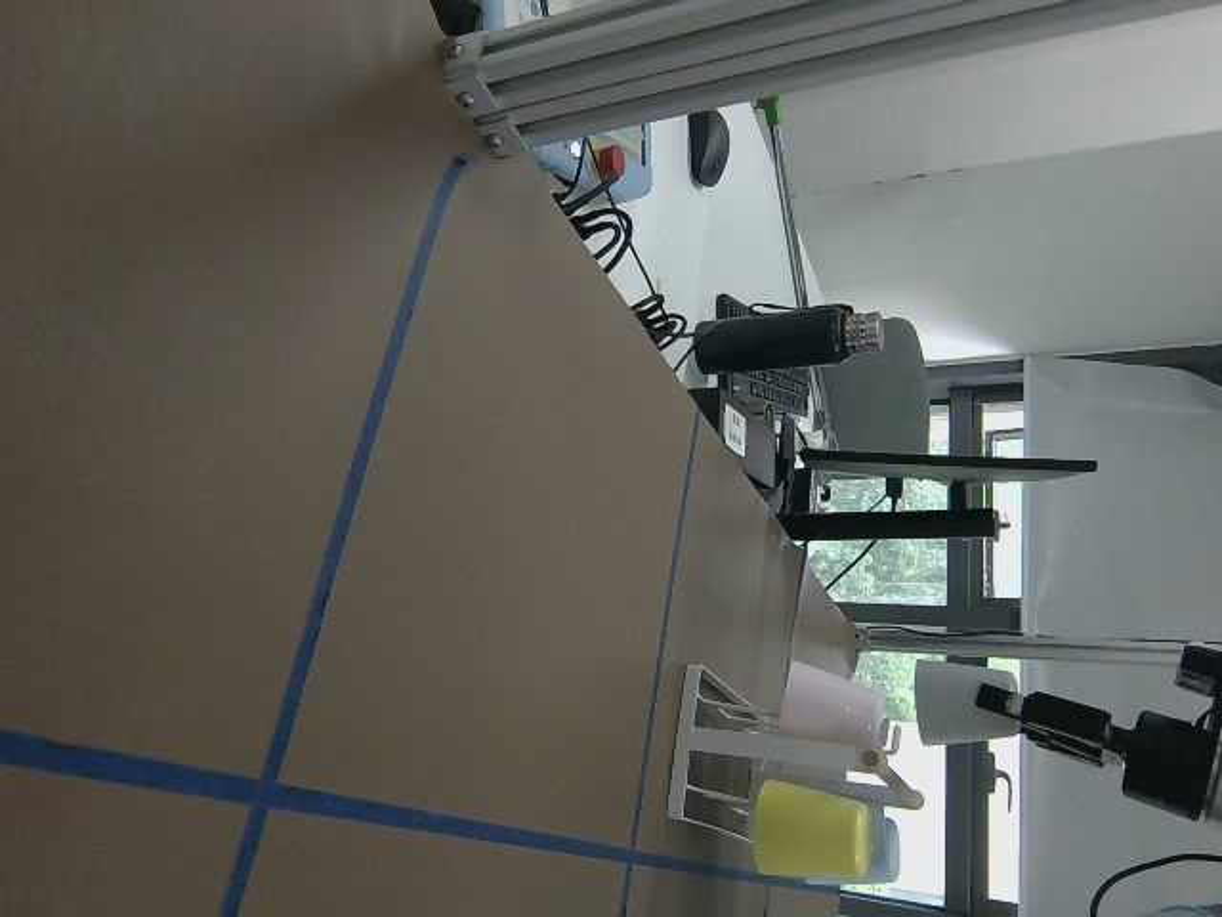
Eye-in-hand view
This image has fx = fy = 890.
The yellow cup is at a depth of 0.701 m.
